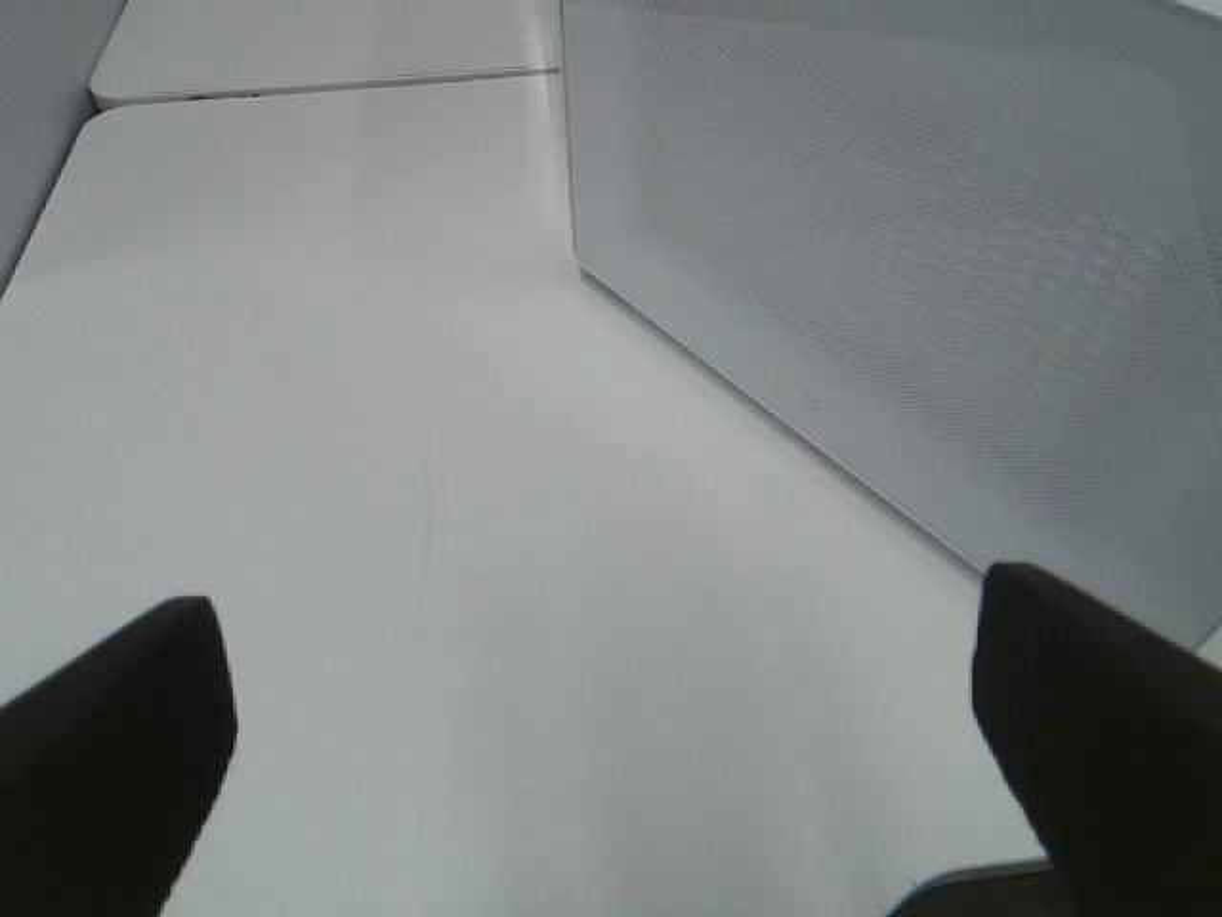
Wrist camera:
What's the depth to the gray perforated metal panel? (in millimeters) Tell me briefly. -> It's roughly 311 mm from the lens.
